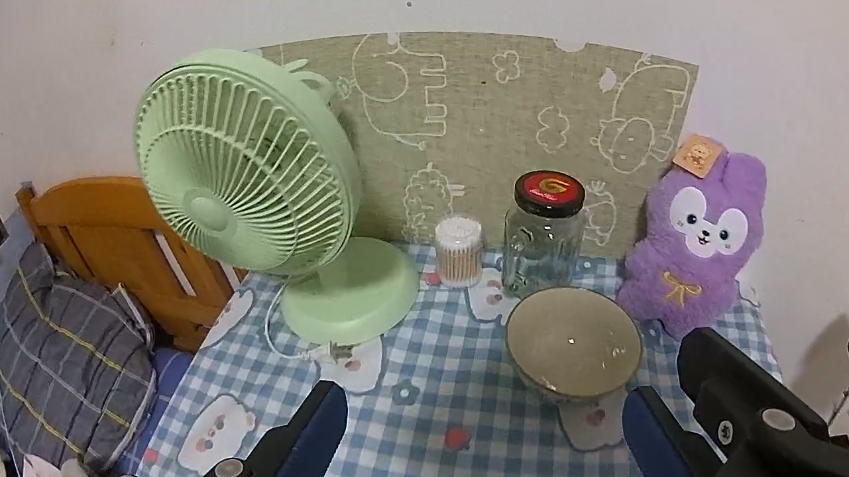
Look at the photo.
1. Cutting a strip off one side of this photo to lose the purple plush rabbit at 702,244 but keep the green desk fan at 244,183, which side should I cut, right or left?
Right
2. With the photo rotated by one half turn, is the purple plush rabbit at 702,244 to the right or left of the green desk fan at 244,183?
Left
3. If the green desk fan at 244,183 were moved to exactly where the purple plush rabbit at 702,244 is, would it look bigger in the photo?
No
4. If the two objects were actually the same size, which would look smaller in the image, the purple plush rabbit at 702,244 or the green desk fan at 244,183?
The purple plush rabbit
